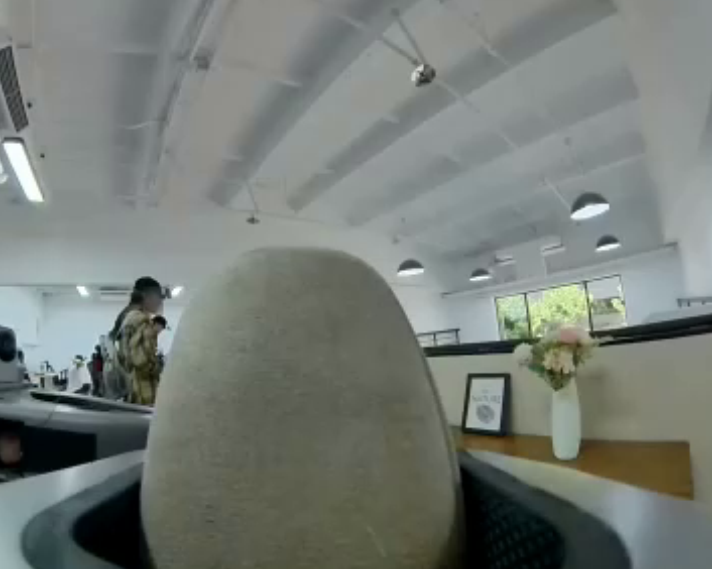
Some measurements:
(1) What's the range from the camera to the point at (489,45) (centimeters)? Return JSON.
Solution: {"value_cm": 251}
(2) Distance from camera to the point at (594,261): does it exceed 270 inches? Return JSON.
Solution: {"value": false}
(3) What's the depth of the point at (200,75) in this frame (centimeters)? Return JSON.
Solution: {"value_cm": 213}
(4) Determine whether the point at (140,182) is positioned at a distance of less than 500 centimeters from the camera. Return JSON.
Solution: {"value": true}
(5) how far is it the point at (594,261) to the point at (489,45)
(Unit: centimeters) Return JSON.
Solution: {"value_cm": 445}
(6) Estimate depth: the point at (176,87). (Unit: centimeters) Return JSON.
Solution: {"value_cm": 210}
